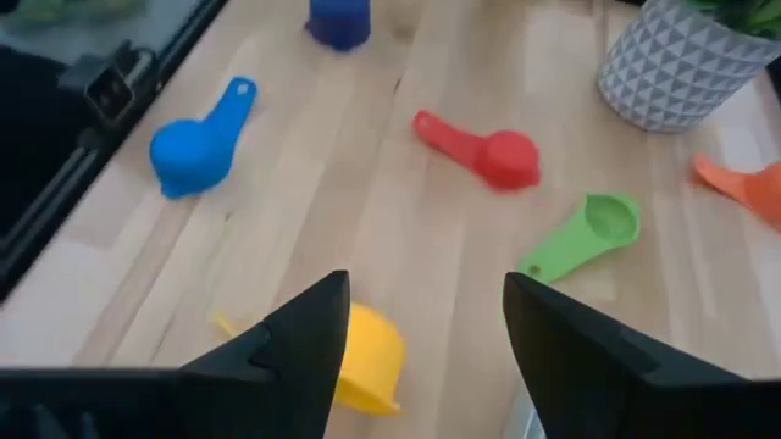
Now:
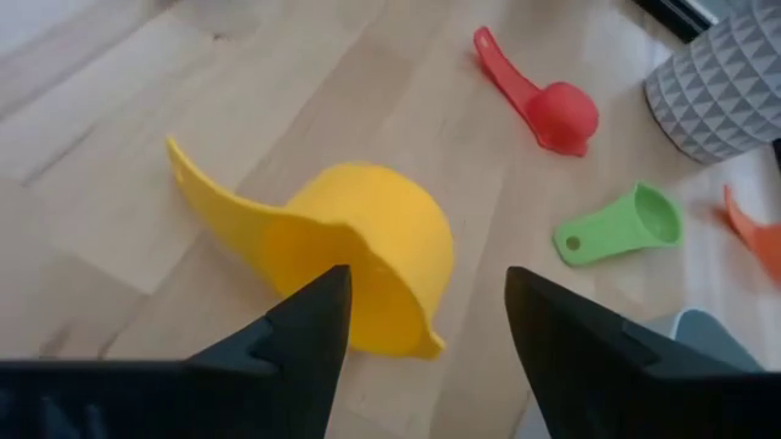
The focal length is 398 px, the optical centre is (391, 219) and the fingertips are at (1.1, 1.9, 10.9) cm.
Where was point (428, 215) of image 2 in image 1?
[379, 332]
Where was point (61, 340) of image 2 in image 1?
out of view
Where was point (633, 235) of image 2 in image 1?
[590, 245]
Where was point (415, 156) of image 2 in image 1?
[386, 244]
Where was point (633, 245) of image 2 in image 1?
[592, 254]
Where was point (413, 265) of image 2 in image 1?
[367, 371]
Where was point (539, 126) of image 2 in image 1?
[488, 175]
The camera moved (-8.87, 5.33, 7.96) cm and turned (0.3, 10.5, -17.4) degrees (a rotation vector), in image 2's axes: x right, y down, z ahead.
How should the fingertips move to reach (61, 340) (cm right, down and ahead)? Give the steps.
In image 1: out of view, so can't triangulate
Depth ≈ 14.3 cm
Right of the camera ≈ -12.1 cm
Down from the camera ≈ 4.4 cm
Offset = (right, down, depth) − fingertips = (-12.1, 4.4, 14.3) − (1.1, 1.9, 10.9) = (-13.2, 2.5, 3.4) cm
Is that point where the fingertips would close? no
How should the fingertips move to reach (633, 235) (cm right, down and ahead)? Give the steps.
In image 1: (590, 245)
Lens distortion: small
With the camera's turn undone = (590, 245) rotated by (-0.3, -10.5, 17.4) degrees = (491, 289)
Disparity in x = 491 − 633 = -142 px
Pixels from centre = 491 − 391 = 100 px
Depth = (focal length × move right − pixels from centre × move ahead) ÷ disparity = (398 × (-8.87) − 100 × 7.96) ÷ (-142) = (-3530.26 − 796) ÷ (-142) = -4326.26 ÷ (-142) = 30.5 cm
Right of the camera ≈ 18.8 cm
Down from the camera ≈ 1.3 cm
Offset = (right, down, depth) − fingertips = (18.8, 1.3, 30.5) − (1.1, 1.9, 10.9) = (17.7, -0.6, 19.6) cm
Is that point where the fingertips would close? no
